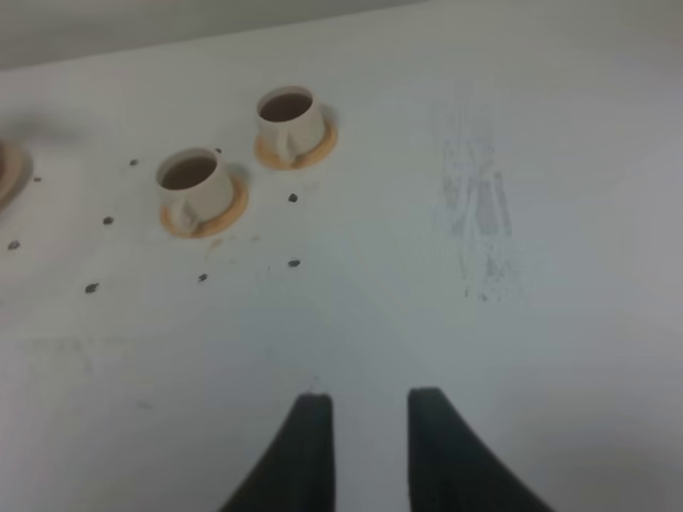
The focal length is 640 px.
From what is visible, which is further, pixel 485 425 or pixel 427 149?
pixel 427 149

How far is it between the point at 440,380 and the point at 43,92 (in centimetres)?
56.4

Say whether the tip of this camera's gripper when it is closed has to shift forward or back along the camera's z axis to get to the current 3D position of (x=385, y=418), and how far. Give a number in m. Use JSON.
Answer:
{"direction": "forward", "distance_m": 0.271}

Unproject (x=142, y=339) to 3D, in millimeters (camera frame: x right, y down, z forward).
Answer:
(-142, 57, 464)

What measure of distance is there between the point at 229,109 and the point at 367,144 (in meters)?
0.157

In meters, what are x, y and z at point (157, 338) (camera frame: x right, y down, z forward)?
(-0.131, 0.056, 0.463)

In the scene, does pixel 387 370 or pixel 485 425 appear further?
pixel 387 370

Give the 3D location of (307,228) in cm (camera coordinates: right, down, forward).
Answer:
(-2.5, -2.5, 50.6)

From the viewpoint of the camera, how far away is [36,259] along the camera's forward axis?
54.0 cm

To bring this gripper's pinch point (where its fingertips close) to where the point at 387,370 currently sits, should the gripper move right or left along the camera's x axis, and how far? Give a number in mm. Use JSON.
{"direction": "right", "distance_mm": 26}

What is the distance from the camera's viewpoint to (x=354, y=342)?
0.429 meters

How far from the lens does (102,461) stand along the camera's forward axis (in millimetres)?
408

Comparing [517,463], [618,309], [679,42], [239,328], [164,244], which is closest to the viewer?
[517,463]

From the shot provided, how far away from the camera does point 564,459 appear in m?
0.356

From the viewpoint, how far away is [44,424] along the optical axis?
434 millimetres

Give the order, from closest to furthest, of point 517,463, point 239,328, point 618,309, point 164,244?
1. point 517,463
2. point 618,309
3. point 239,328
4. point 164,244

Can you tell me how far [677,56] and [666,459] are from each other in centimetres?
37.1

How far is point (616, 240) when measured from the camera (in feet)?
1.459

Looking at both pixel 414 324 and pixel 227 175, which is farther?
pixel 227 175

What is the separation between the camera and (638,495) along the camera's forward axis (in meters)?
0.337

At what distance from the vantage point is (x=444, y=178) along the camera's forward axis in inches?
20.27

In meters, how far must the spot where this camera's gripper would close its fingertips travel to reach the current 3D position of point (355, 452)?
0.273

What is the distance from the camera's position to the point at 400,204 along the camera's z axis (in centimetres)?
50.6

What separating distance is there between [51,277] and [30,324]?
4.5cm

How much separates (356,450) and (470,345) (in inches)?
3.89

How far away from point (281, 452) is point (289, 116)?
497mm

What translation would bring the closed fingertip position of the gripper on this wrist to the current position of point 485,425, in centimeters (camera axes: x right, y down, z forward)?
(8.0, 6.6, 25.7)
